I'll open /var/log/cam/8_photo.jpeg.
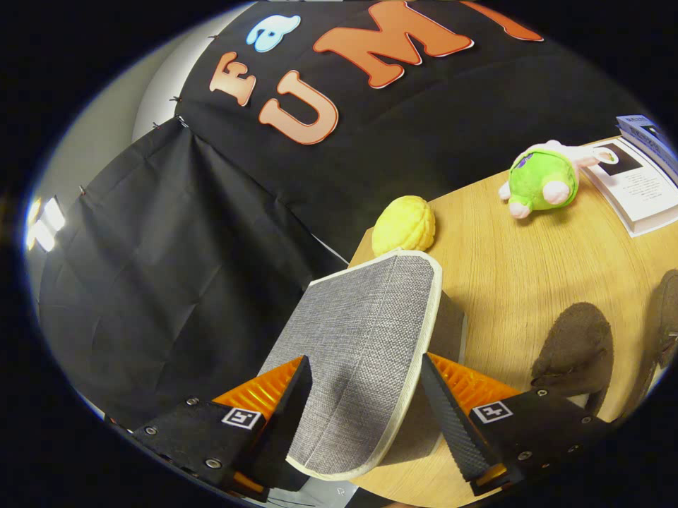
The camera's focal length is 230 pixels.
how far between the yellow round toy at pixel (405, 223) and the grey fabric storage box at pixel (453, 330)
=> ~28.5 centimeters
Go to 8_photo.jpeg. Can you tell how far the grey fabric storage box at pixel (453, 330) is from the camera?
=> ~24.7 centimeters
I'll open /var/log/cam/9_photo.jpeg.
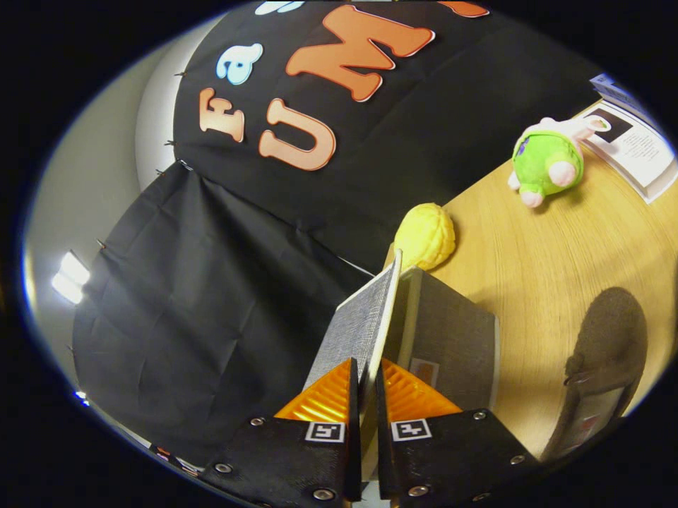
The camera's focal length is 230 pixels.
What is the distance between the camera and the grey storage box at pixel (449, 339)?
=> ~19.5 centimeters
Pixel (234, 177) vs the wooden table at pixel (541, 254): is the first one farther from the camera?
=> yes
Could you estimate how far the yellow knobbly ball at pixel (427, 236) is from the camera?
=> ~44.5 centimeters
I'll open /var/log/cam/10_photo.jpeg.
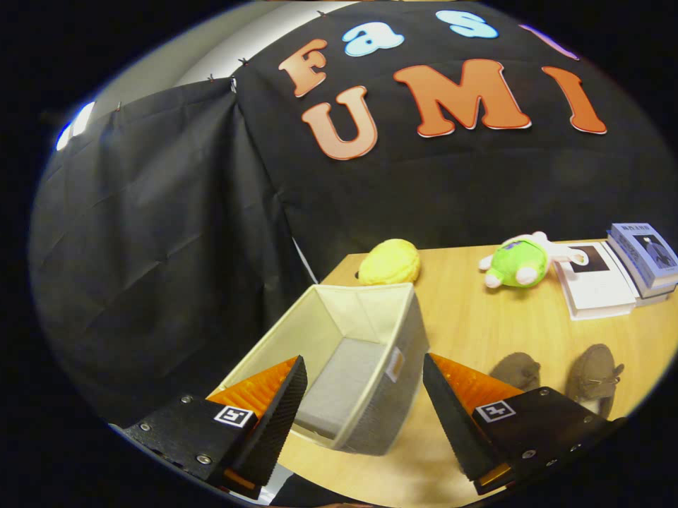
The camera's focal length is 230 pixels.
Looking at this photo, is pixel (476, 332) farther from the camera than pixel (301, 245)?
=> no
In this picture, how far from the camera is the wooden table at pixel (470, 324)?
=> ~37.6 centimeters
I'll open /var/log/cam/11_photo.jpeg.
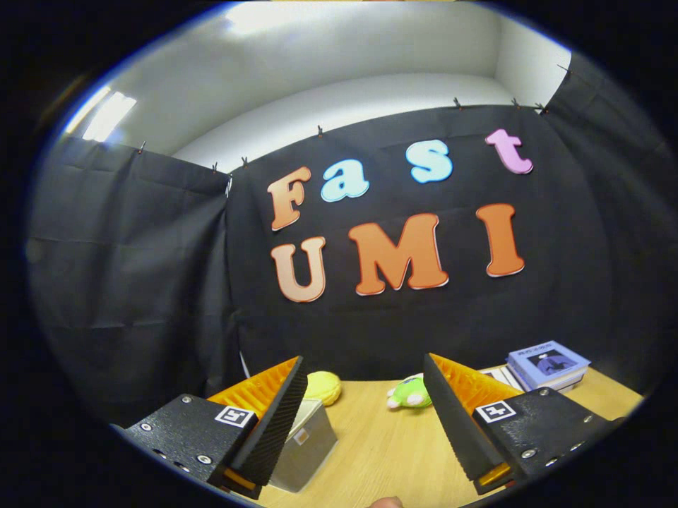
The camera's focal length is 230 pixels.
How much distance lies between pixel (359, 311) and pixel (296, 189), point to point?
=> ~76.0 centimeters
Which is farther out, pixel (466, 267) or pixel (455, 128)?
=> pixel (455, 128)
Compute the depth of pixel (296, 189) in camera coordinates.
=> ~115.4 centimeters
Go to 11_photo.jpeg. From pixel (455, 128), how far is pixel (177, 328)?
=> ~170.2 centimeters
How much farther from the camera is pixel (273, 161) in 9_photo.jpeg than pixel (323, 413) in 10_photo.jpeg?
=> 52.6 centimeters
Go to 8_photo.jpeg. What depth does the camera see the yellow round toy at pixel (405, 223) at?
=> ~46.6 centimeters
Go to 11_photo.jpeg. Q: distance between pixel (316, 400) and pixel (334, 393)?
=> ~25.1 centimeters
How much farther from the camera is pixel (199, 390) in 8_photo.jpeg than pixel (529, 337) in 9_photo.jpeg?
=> 47.2 centimeters
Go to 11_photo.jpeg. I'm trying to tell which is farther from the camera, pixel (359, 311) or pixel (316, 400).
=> pixel (359, 311)
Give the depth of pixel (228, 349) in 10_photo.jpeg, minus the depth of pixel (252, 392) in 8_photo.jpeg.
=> 70.3 centimeters
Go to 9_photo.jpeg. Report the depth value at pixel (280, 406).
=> ~75.1 centimeters
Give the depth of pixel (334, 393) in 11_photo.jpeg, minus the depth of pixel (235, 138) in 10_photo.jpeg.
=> -32.0 centimeters
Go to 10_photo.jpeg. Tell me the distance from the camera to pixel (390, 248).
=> ~58.3 centimeters
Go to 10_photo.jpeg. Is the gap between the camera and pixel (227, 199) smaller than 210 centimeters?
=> yes
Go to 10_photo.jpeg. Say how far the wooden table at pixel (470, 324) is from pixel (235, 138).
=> ~121.5 centimeters
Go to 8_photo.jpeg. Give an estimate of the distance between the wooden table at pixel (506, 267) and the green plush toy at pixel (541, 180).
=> ~17.2 centimeters
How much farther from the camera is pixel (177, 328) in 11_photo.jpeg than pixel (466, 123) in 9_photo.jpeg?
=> 33.2 centimeters
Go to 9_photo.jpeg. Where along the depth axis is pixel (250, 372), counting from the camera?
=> ~78.8 centimeters
